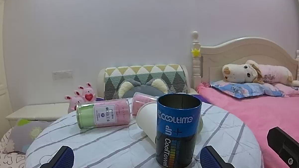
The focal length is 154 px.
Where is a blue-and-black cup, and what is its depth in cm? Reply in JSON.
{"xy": [178, 132], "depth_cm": 19.7}
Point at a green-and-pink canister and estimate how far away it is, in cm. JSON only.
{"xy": [103, 114], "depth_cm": 36.3}
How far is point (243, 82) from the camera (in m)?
1.08
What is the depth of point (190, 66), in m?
1.32
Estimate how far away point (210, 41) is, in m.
1.24
